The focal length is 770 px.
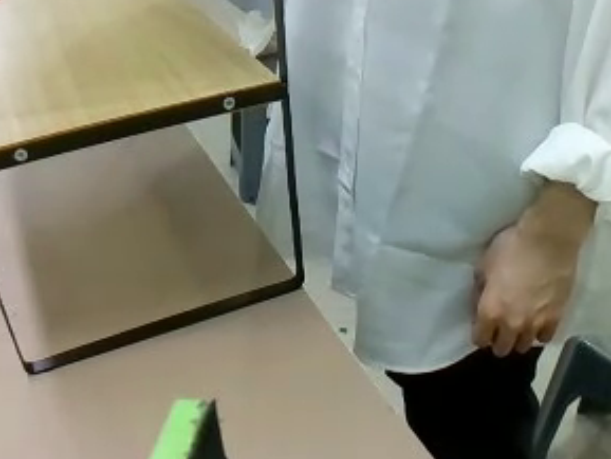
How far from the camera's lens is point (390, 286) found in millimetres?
718

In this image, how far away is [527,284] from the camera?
0.63 m

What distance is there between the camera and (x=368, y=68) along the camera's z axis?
0.65m

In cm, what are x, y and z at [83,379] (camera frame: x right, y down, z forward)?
(-14.9, 10.0, 48.8)

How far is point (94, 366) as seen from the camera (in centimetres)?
49.9

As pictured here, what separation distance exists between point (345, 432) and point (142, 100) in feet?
0.77

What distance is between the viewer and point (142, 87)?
0.47m

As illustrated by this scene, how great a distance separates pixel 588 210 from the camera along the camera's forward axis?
0.60 m

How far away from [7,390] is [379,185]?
14.39 inches

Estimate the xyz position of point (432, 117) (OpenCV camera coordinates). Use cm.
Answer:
(10.4, -9.3, 62.0)

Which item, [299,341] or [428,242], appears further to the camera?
[428,242]

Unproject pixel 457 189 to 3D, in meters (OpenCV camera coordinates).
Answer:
(0.131, -0.034, 0.647)

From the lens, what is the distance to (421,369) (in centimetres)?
75.2

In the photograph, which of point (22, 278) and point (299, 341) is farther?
point (22, 278)

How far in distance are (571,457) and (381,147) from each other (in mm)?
937

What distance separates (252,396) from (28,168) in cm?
40.1

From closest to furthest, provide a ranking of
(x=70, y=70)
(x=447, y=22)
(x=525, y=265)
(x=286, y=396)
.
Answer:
(x=286, y=396)
(x=70, y=70)
(x=447, y=22)
(x=525, y=265)

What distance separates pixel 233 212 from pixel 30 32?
232 millimetres

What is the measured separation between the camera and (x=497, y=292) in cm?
64.8

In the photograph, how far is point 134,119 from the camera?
44.0 cm

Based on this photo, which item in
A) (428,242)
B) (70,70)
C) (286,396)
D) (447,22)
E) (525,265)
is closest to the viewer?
(286,396)

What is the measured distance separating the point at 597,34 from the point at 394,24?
0.17 m

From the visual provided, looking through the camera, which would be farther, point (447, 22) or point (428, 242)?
point (428, 242)
